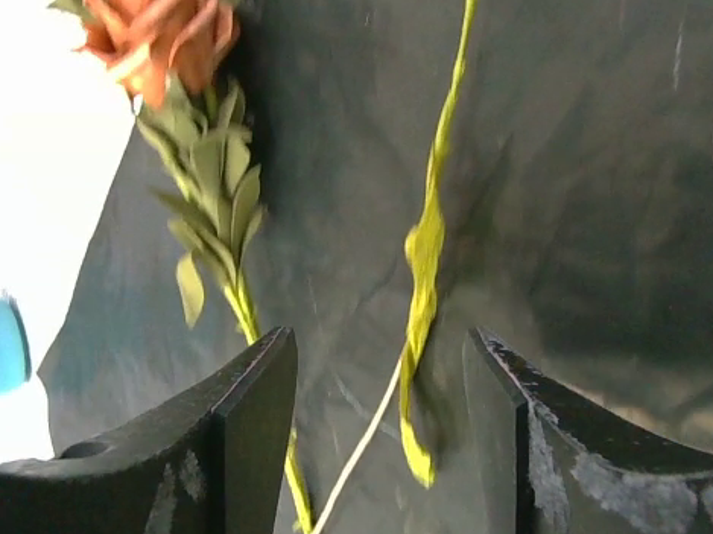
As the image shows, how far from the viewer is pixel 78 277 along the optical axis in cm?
43.7

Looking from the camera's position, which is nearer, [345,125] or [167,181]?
[345,125]

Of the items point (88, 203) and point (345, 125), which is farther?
point (88, 203)

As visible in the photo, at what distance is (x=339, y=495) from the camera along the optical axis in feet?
0.758

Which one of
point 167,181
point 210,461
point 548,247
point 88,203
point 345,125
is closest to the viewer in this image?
point 210,461

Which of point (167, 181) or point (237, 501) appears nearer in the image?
point (237, 501)

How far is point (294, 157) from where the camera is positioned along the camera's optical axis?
22.1 cm

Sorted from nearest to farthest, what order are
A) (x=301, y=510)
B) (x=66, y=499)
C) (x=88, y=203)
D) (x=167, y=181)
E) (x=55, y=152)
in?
(x=66, y=499) → (x=301, y=510) → (x=167, y=181) → (x=88, y=203) → (x=55, y=152)

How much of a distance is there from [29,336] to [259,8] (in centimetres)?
47.7

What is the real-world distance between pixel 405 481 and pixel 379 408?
0.026 m

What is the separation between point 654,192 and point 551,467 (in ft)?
0.251

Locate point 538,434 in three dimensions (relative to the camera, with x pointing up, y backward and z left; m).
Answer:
(-0.024, -0.084, -0.026)

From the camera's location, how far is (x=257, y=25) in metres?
0.226

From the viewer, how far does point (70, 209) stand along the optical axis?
0.428m

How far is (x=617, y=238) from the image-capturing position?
13.3 centimetres

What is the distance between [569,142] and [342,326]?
10.6 centimetres

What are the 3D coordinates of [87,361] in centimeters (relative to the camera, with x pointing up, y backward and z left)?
(-7.0, -44.8, 19.9)

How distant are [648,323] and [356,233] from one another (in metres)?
0.099

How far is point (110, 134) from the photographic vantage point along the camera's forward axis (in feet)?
1.163

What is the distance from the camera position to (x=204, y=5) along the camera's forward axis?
19.5 cm

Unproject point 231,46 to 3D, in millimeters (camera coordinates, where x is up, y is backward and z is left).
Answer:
(88, -240, 50)

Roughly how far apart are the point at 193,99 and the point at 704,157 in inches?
6.21

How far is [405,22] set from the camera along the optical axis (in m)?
0.172
